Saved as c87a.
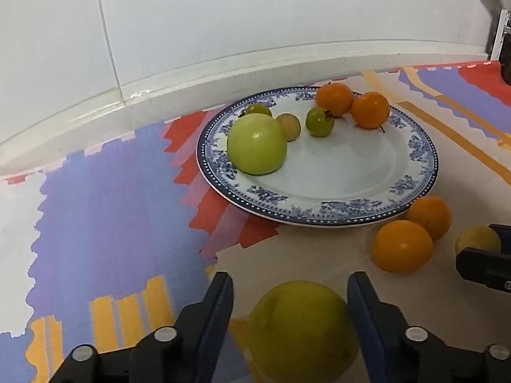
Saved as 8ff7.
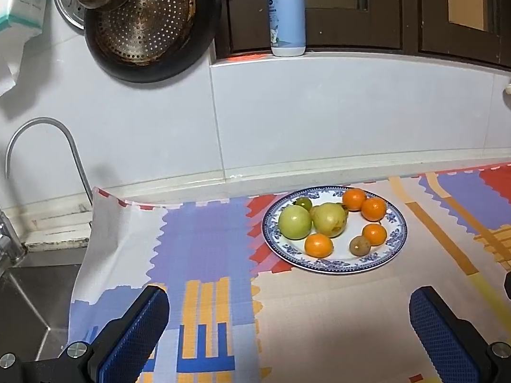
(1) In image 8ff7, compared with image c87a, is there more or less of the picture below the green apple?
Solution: less
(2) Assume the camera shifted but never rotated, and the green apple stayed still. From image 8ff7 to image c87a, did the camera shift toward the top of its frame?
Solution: no
